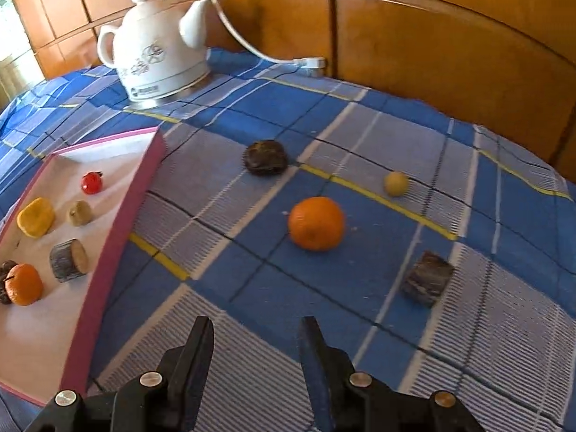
If the photo were rotated 90 degrees clockwise, would the small orange fruit at <317, 220> appear below or above the white kettle at <157, 56>?
Answer:
below
Would a depth camera at this viewpoint give the white kettle at <157, 56> a lesser depth reading than the small orange fruit at <317, 220>?
Answer:
no
Where would you grab the small red tomato at <91, 184>, its right or left side, to pull it in toward the middle of the image?
Answer:
right
From this camera angle, which side of the white kettle at <157, 56> should you avoid searching to find the dark round fruit at <265, 156>: right or left?
Answer:
left
